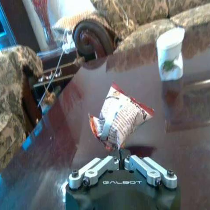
Question: Which would the camera see as farther away: the pink-white wrapper at x=120, y=115 or pixel x=161, y=59?
Answer: pixel x=161, y=59

Question: Tell me if pixel x=43, y=154 is beyond 10cm from the camera. Write 1 for yes and 0 for no.
Answer: 1

Question: What's the range from the camera to pixel x=5, y=181 in cm?
Answer: 28cm

Question: Checking: how far is pixel x=87, y=153 from my camera right now in cm?
Answer: 26cm

Question: Which object has the greater depth, pixel x=49, y=134 or pixel x=56, y=158?
Answer: pixel x=49, y=134

Question: the depth at pixel x=30, y=187 in cm?
Answer: 25cm

